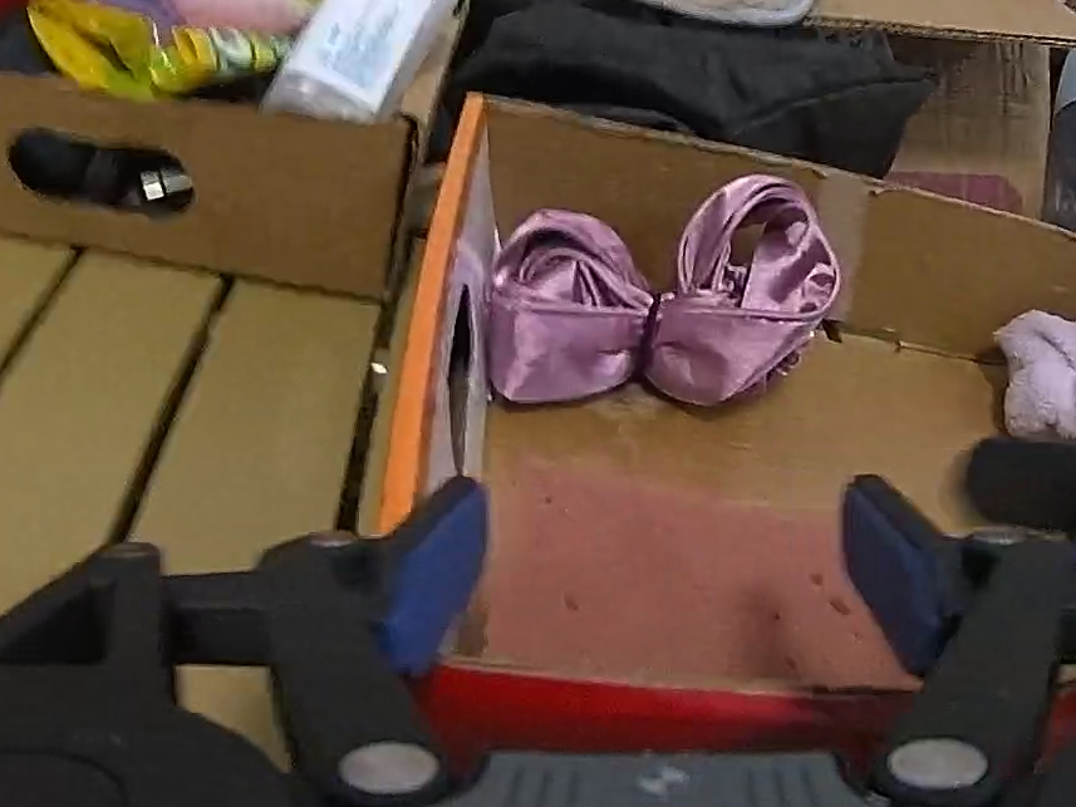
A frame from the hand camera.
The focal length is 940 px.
The width across the purple cloth pouch @ x=737, y=325 works out to 5 cm.
From the look of it, the purple cloth pouch @ x=737, y=325 is 29 cm from the camera.
In real life, the purple cloth pouch @ x=737, y=325 is about 8 cm long.
The orange-rimmed box lies at roughly 24 cm from the camera.
The actual distance between the orange-rimmed box @ x=661, y=598 and the purple cloth pouch @ x=737, y=325 is close to 9 cm.
